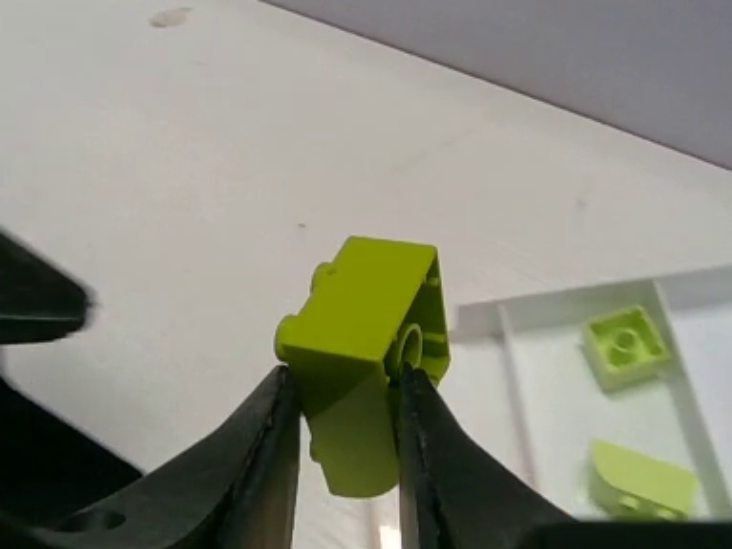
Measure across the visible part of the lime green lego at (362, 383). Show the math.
Physical span ~ 5.3 cm
Edges: (362, 238), (362, 496)
Span in pixels = 496 - 238 = 258 px
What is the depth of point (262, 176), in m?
0.506
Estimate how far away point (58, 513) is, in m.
0.234
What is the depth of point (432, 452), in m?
0.100
